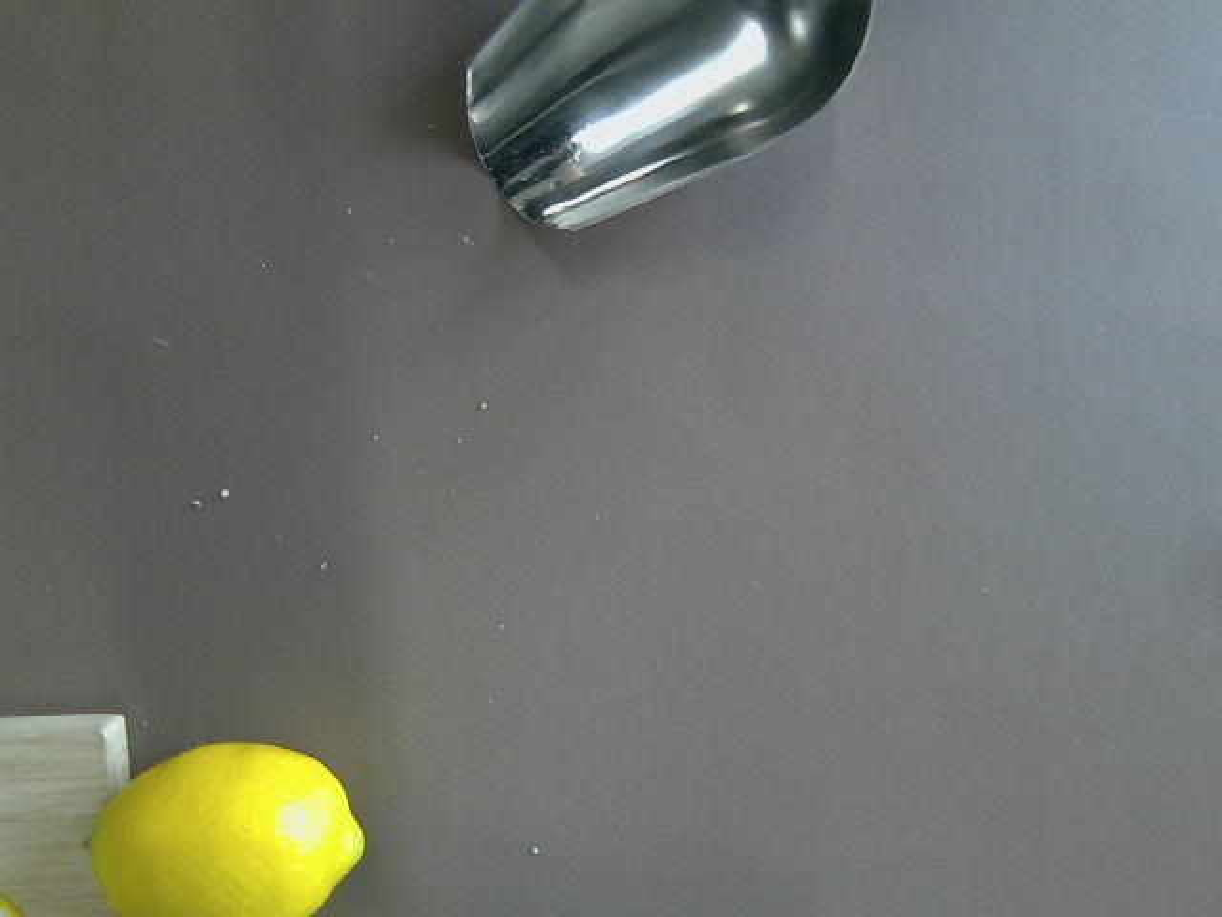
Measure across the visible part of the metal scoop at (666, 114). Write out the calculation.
True span ~ 12.3 cm
Edge pixels: (468, 114), (810, 114)
Span in pixels = 810 - 468 = 342 px
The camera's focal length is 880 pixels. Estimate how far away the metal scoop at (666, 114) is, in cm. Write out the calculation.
Distance from the camera = focal length * true span / span in pixels = 880 * 12.3 / 342 = 31.6 cm
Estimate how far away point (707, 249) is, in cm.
34.4
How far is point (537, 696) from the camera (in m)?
0.354
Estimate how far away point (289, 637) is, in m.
0.343
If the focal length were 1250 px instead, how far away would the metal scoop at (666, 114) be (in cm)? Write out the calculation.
Distance from the camera = focal length * true span / span in pixels = 1250 * 12.3 / 342 = 45.0 cm
